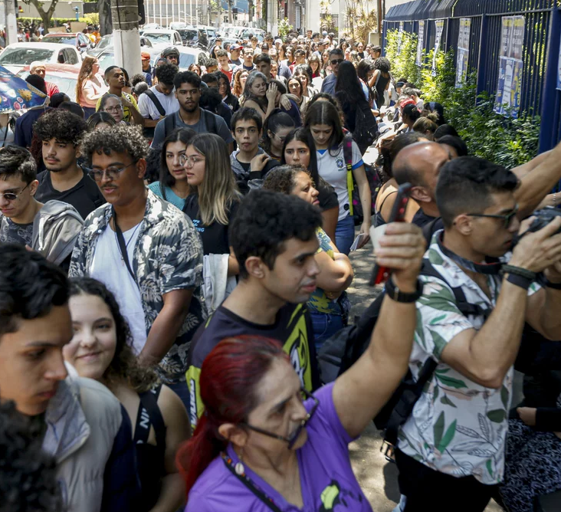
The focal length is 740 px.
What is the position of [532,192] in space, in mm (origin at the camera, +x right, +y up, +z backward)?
(1102, 280, -3254)

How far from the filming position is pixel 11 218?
4.39 m

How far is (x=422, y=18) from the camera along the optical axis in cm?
2033

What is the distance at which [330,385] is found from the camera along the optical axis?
2.37 metres

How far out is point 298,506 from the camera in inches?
80.4

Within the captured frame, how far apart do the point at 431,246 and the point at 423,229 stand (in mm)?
503

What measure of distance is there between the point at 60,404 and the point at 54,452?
0.12 meters

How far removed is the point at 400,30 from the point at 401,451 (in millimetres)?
24503

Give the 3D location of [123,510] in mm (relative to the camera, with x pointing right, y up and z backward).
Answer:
(-445, -724, -2111)

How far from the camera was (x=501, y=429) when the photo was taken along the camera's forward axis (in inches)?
112

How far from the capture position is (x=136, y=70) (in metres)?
11.8

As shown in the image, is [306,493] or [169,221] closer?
[306,493]

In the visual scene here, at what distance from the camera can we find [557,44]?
7.14 metres

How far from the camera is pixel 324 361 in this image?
340 centimetres

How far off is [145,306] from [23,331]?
177 centimetres

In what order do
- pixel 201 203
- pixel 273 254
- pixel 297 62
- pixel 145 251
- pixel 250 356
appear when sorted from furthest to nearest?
pixel 297 62
pixel 201 203
pixel 145 251
pixel 273 254
pixel 250 356

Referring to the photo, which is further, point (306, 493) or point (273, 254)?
point (273, 254)

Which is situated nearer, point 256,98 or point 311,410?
point 311,410

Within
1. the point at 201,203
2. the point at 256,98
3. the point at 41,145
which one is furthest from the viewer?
the point at 256,98

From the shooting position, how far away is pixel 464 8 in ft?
43.9

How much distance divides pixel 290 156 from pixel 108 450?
3.97m

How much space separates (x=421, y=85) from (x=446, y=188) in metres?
15.1

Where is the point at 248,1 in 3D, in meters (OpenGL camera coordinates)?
(-3.42, 27.43, -79.72)
